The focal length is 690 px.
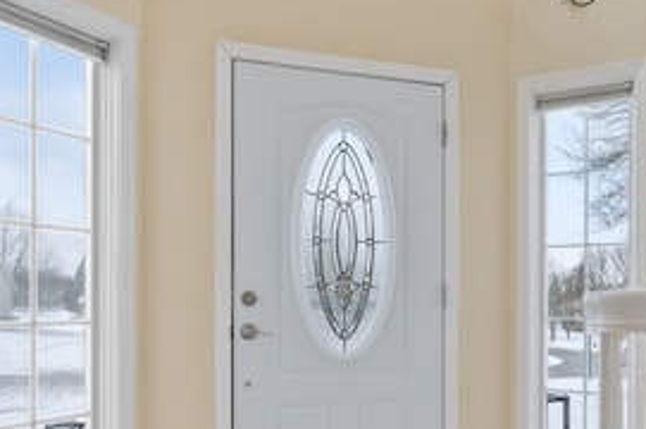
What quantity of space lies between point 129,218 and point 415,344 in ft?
4.21

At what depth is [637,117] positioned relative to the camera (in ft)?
9.16

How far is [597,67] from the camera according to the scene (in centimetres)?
296

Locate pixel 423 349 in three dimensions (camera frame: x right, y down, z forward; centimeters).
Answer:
(46, 61, 306)

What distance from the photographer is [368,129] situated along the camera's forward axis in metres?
3.15

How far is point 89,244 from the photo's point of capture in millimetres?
2806

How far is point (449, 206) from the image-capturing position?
316 cm

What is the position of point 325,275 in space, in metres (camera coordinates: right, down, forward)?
(0.03, 0.27, 3.04)

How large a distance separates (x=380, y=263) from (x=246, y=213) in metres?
0.61

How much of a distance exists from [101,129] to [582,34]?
2.04 meters

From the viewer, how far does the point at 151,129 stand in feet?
9.71

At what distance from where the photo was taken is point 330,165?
10.2ft

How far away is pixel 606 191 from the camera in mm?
2953

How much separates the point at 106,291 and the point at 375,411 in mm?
1188

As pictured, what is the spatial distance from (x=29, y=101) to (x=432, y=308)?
1732 millimetres

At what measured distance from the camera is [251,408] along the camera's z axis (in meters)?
2.89

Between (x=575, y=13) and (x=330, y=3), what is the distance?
109 centimetres

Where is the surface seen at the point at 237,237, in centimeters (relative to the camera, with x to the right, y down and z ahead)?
(-33, 11, 298)
